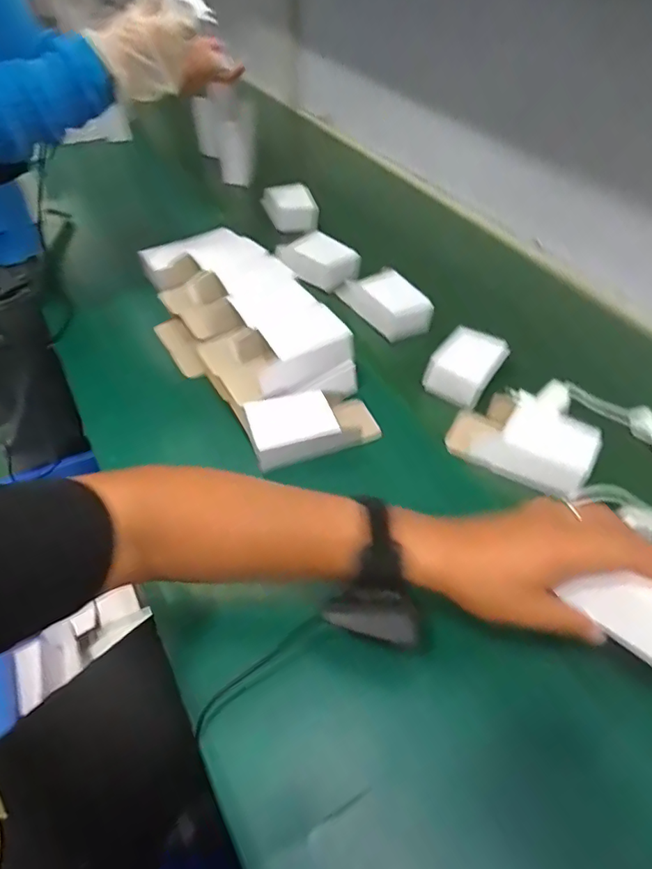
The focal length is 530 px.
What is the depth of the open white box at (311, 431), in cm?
58.1
